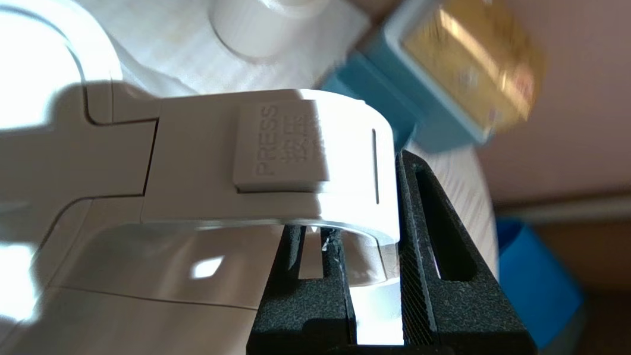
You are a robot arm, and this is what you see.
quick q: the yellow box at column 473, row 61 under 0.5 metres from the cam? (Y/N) Y.
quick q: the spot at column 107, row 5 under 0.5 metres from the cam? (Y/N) Y.
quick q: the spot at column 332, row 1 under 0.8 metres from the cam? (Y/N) Y.
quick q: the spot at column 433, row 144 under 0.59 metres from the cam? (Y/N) Y.
